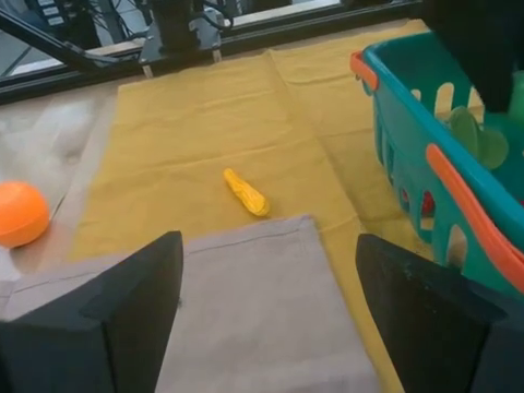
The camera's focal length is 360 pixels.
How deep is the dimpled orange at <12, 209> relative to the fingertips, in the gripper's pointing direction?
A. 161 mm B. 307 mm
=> A
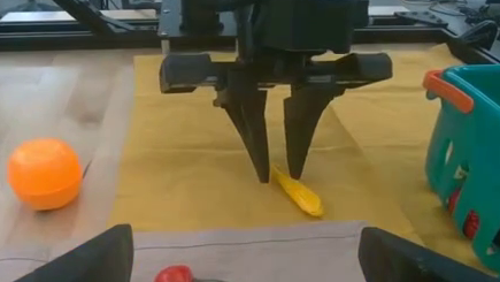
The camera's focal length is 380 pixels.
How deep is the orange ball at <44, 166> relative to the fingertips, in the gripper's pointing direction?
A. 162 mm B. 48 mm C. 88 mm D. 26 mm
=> A
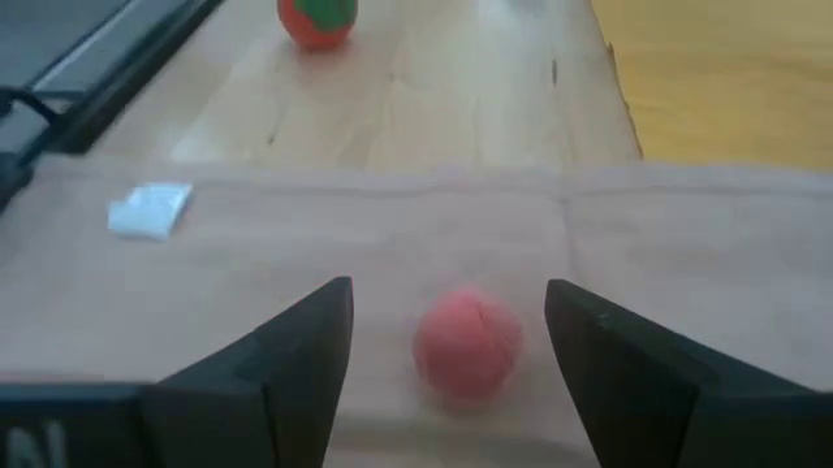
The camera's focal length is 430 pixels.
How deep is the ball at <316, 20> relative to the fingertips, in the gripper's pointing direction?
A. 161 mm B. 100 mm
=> A
